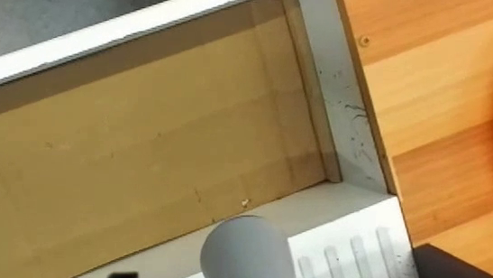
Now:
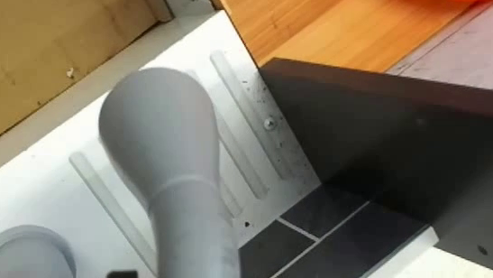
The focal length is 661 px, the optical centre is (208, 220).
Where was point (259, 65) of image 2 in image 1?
[413, 246]
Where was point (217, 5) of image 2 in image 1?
[391, 191]
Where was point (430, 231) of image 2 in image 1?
out of view
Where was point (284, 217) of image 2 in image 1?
out of view
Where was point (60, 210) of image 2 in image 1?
out of view
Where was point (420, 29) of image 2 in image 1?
out of view
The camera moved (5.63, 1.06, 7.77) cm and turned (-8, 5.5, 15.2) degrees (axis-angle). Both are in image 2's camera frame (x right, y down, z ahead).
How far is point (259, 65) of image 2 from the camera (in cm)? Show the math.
Match in image 1: (413, 246)
Lens distortion: small
Without the rotation = (413, 246) rotated by (8, -5.5, -15.2) degrees = (335, 109)
Disparity in x = 335 − 259 = 76 px
Pixels from centre = 335 − 208 = 127 px
Depth = (focal length × move right − pixels from centre × move ahead) / disparity = (661 × 5.63 − 127 × 7.77) / 76 = (3721.43 − 986.79) / 76 = 2734.64 / 76 = 36.0 cm
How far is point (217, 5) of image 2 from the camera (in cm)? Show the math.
Match in image 1: (391, 191)
Lens distortion: small
Without the rotation = (391, 191) rotated by (8, -5.5, -15.2) degrees = (302, 61)
Disparity in x = 302 − 217 = 85 px
Pixels from centre = 302 − 208 = 94 px
Depth = (focal length × move right − pixels from centre × move ahead) / disparity = (661 × 5.63 − 94 × 7.77) / 85 = (3721.43 − 730.38) / 85 = 2991.05 / 85 = 35.2 cm
